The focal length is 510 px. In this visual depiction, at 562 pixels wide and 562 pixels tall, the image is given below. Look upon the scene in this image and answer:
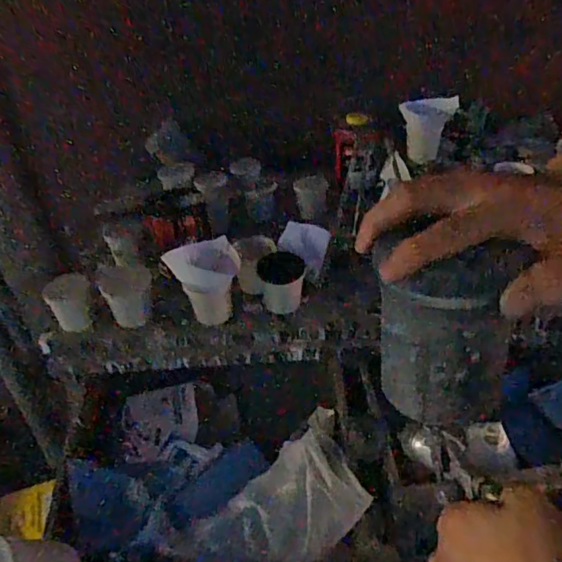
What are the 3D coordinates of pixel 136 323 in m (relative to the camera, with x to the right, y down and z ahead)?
(-0.230, 0.067, 0.806)

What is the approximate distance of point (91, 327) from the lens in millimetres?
799

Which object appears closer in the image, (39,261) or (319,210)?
(39,261)

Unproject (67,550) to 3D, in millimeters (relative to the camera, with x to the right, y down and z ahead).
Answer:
(-272, 342, 645)

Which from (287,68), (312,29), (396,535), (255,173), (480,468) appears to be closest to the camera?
(480,468)

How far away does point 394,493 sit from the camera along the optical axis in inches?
26.52

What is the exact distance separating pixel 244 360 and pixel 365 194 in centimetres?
47.2

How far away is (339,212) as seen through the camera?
106.8 cm

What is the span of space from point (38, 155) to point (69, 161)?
46mm

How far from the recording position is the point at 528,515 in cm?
31.5

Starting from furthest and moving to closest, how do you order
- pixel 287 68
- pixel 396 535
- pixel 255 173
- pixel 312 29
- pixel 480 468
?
pixel 255 173
pixel 287 68
pixel 312 29
pixel 396 535
pixel 480 468

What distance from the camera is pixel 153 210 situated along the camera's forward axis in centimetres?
83.2

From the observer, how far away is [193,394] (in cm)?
81.8

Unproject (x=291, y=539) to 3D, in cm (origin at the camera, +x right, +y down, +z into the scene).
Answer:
(1.3, 33.4, 65.5)

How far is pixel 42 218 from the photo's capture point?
30.22 inches

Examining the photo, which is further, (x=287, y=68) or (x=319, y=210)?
(x=319, y=210)

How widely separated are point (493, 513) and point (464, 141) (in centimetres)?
91.1

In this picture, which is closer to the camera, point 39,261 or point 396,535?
point 396,535

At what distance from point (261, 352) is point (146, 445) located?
230mm

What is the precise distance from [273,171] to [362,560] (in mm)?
691

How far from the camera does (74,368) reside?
2.604ft

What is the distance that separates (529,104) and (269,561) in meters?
0.96

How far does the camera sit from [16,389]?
0.76m
